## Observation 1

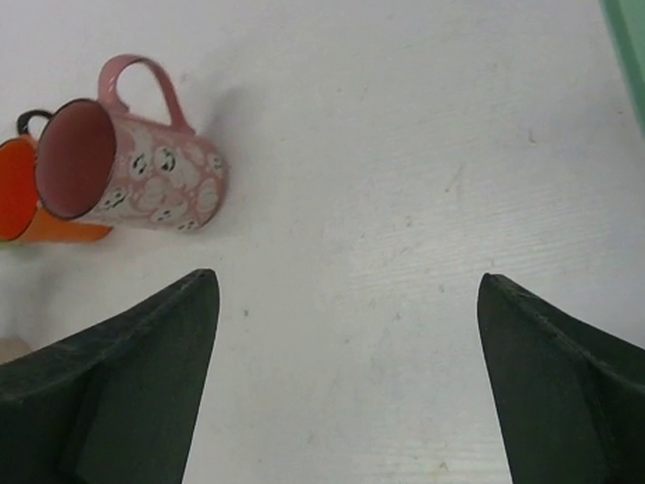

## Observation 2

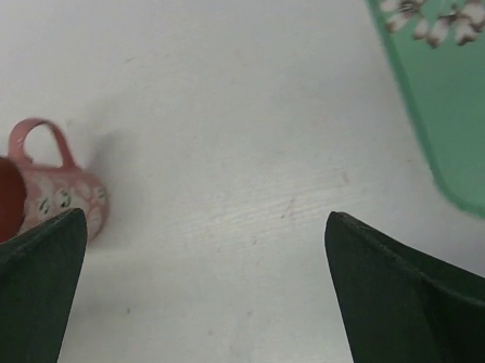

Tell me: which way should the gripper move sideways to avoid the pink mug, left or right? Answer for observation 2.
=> Right.
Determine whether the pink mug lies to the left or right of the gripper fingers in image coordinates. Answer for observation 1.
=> Left.
